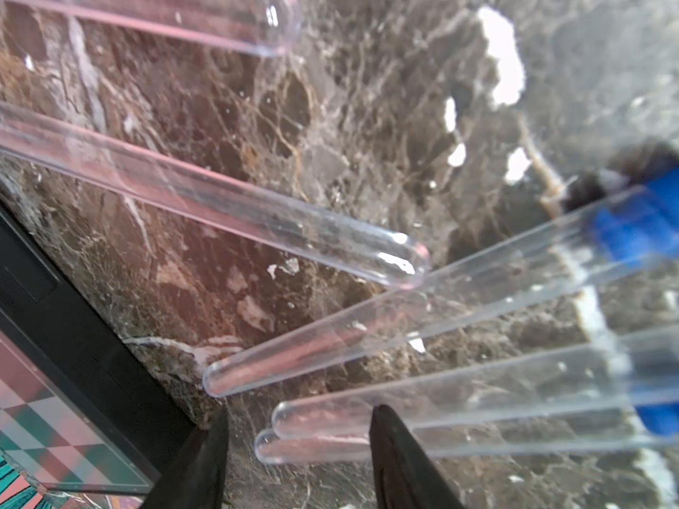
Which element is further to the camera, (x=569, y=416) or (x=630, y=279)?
(x=569, y=416)

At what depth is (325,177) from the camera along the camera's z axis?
89 mm

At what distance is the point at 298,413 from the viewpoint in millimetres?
146

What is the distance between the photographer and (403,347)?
0.114 metres

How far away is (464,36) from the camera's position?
6.9 centimetres

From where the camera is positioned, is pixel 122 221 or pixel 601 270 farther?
pixel 122 221

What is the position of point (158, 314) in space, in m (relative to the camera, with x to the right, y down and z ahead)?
(-0.080, 0.025, 0.132)

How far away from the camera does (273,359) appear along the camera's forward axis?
132mm

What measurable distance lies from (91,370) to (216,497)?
9.5 cm

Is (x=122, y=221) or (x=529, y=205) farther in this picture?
(x=122, y=221)

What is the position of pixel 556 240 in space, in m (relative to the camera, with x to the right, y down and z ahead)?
(0.053, -0.004, 0.087)

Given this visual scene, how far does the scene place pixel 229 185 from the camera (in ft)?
0.311

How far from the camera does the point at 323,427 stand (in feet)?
0.485

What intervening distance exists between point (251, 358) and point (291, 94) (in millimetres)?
100

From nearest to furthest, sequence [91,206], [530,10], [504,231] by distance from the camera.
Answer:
[530,10] < [504,231] < [91,206]

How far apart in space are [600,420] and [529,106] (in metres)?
0.097

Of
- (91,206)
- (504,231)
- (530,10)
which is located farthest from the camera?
(91,206)

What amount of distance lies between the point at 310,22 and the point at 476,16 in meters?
0.035

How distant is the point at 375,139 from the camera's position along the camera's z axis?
0.082 metres

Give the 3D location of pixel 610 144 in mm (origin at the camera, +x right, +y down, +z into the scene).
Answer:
(56, -22, 75)

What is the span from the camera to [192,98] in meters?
0.083

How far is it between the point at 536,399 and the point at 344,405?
0.219 ft

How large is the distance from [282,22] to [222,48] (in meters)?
0.017
